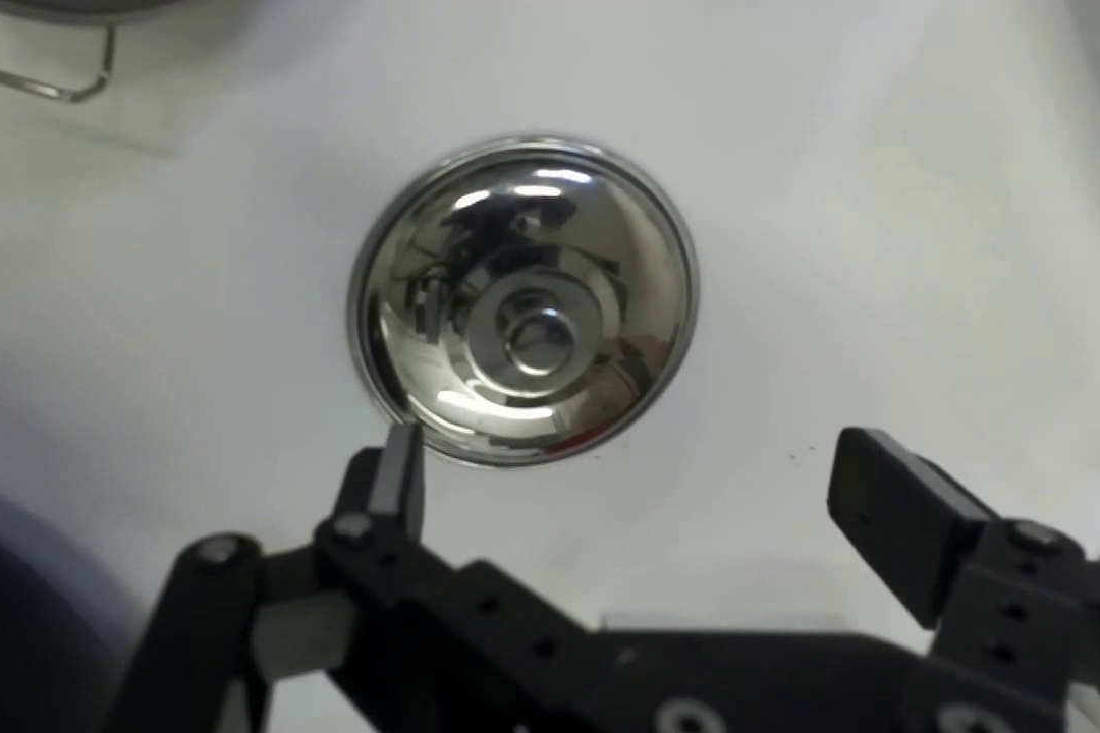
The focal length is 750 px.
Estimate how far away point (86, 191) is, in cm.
17.8
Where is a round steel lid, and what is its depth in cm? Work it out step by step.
Position in the image: (521, 298)
Endpoints: (409, 187), (636, 415)
Size in the image = √((636 − 409)² + (415 − 187)²) = 322 px
Actual size ≈ 9.3 cm
Distance = focal length × actual size ÷ size in the image = 750 × 9.3 ÷ 322 = 21.7 cm
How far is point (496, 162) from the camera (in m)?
0.186
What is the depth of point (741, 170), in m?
0.194
